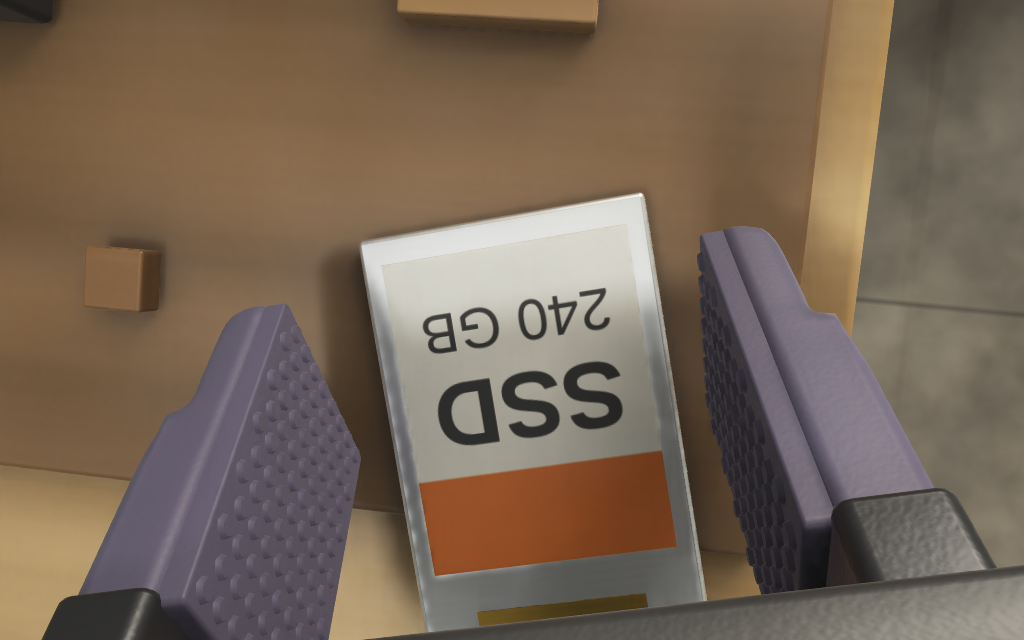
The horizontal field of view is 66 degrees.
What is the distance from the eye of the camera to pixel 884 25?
0.147 meters

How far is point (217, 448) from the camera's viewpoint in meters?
0.100

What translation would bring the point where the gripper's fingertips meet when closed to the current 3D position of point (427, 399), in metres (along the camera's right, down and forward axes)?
(-0.016, 0.009, 0.016)

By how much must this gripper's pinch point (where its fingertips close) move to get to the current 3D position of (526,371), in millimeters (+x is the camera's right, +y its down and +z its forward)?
(3, 3, 14)

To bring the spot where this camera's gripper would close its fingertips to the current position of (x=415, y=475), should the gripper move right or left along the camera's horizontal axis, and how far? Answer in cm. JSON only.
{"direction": "left", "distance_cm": 1.8}

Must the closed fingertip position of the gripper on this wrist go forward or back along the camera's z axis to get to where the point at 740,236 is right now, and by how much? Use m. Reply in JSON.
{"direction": "back", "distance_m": 0.020}

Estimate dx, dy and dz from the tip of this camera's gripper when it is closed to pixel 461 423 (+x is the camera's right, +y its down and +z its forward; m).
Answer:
(-0.009, 0.013, 0.016)

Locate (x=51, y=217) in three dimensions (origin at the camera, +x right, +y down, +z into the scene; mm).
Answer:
(-93, -21, 159)

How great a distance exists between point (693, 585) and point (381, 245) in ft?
0.281

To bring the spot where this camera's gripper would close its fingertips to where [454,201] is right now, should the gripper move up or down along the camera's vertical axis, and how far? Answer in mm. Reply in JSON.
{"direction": "up", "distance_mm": 29}

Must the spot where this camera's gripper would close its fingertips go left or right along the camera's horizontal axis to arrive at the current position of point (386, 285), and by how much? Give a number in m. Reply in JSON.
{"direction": "left", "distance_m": 0.023}

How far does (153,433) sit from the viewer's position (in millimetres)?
160

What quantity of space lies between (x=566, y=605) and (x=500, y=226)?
72 millimetres

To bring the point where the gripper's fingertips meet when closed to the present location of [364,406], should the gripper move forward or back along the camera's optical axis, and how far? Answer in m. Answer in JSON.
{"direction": "forward", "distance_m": 0.023}

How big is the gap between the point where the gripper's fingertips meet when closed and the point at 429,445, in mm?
29

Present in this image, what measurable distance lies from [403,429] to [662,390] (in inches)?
1.93

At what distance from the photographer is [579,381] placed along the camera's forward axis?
144 millimetres

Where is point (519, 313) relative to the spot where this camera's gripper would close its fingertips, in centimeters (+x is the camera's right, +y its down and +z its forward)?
(0.2, -0.7, 1.3)

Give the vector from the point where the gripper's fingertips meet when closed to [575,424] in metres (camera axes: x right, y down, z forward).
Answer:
(0.012, 0.013, 0.014)

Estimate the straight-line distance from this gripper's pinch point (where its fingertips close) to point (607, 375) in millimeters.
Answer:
22
